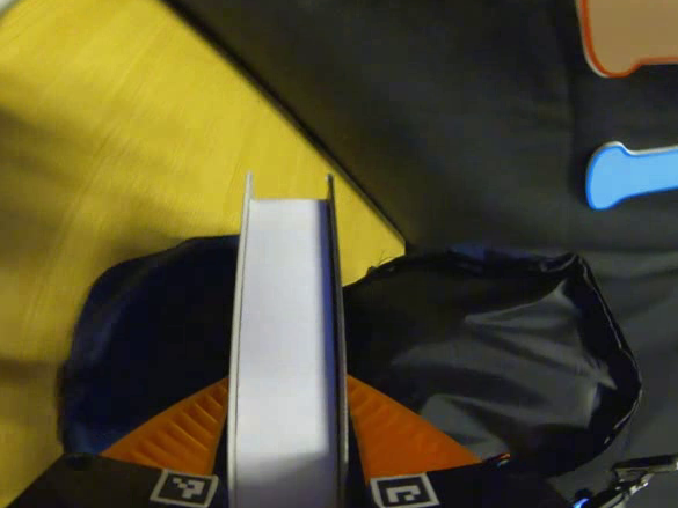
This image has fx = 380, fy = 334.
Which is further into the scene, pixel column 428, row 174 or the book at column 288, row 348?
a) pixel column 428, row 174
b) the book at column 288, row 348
a
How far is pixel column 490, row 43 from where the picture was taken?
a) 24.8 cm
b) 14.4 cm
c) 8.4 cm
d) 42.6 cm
a
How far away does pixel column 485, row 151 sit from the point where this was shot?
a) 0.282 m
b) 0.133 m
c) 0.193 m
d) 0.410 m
d
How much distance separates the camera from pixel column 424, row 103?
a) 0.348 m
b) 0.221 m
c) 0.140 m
a
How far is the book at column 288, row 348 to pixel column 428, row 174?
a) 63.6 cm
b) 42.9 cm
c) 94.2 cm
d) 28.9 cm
b
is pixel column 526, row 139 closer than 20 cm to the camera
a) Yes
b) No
b
